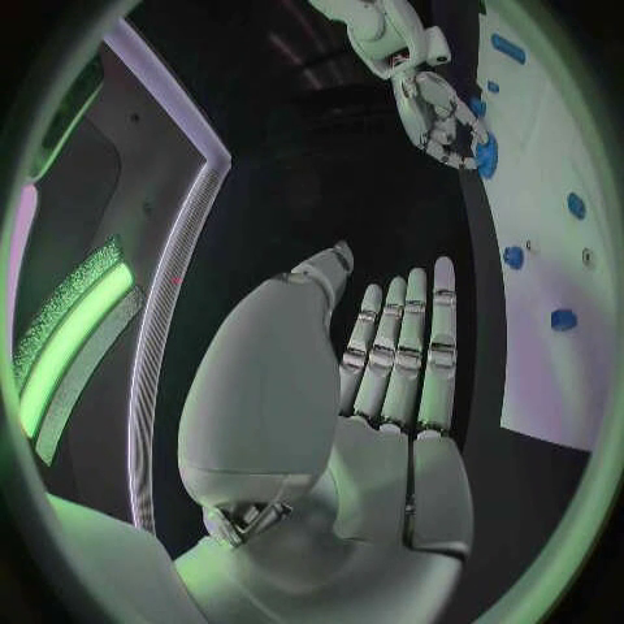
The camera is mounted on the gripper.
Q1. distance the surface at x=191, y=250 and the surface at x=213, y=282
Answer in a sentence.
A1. distance from the surface at x=191, y=250 to the surface at x=213, y=282 is roughly 463 millimeters

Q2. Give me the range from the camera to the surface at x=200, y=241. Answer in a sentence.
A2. The range from the camera to the surface at x=200, y=241 is 1068 millimeters.

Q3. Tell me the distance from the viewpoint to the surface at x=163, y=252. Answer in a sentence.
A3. From the viewpoint of this photo, the surface at x=163, y=252 is 953 millimeters away.

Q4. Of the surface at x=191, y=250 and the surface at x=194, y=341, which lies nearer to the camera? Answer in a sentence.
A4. Depth-wise, of the surface at x=191, y=250 and the surface at x=194, y=341, the nearer is the surface at x=194, y=341.

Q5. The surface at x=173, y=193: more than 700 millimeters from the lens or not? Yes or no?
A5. yes

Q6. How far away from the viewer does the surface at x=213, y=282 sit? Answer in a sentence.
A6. In this image, the depth of the surface at x=213, y=282 is roughly 891 millimeters.

